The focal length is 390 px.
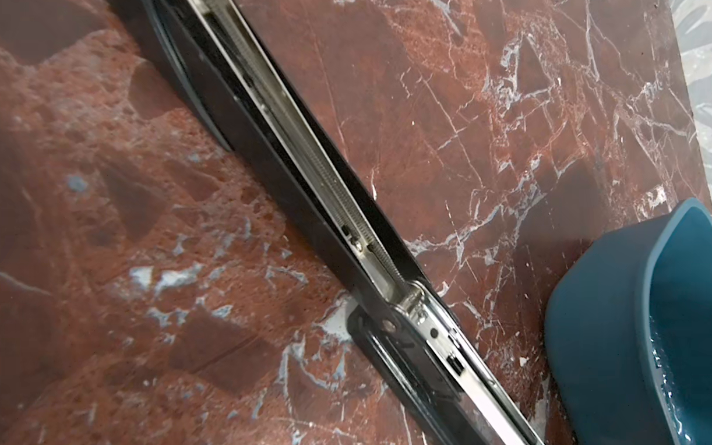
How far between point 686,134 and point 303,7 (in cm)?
50.7

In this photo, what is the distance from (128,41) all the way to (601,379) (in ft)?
0.805

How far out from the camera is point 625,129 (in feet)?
1.145

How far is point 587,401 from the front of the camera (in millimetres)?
198

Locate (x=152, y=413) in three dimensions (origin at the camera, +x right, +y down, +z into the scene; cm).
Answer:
(-6.0, 5.4, 12.4)

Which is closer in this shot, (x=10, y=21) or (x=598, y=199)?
(x=10, y=21)

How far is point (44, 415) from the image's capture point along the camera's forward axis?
0.113 m

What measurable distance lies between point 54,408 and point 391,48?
0.188 metres

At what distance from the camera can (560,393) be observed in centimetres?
21.6

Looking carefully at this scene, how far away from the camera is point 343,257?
144 mm

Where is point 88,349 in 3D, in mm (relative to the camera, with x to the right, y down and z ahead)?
(-74, 34, 120)

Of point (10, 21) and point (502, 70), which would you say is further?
point (502, 70)

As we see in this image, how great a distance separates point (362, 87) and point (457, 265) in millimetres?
95

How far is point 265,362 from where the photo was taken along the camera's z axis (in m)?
0.143

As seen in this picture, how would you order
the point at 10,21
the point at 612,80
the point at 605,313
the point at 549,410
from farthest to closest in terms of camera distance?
1. the point at 612,80
2. the point at 549,410
3. the point at 605,313
4. the point at 10,21

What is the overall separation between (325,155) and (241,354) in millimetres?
71

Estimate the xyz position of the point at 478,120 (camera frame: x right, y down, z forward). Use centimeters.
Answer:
(7.5, -5.7, 23.4)

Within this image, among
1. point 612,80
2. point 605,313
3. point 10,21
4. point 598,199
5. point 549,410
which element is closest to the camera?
point 10,21

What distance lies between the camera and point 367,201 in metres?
0.146

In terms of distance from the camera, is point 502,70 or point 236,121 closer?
point 236,121

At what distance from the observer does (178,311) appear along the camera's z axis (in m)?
0.133

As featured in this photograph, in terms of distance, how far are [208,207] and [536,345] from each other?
7.57 inches

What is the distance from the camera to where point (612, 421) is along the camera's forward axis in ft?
0.616
